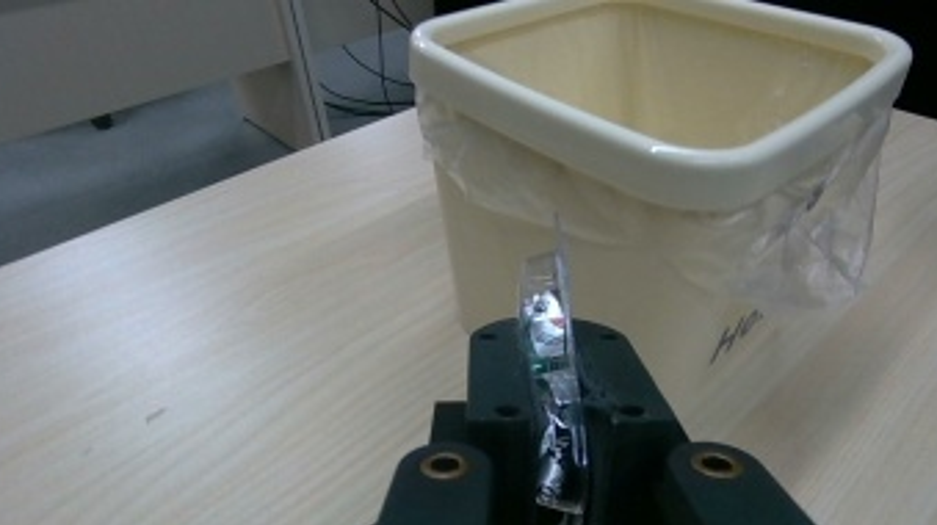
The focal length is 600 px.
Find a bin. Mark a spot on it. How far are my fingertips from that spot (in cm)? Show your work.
Where the fingertips would meet: at (548, 371), depth ≈ 11.4 cm
Bin: at (650, 172), depth ≈ 17.9 cm
Forward = object depth - fingertip depth = 17.9 - 11.4 = 6.5 cm
Right of the fingertips ≈ 3.6 cm
Down from the fingertips ≈ -5.5 cm
Distance = √(forward² + right² + down²) = √(6.5² + 3.6² + (-5.5)²) = 9.2 cm
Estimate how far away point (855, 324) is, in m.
0.333
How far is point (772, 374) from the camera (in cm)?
30.8
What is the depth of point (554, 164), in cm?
20.7
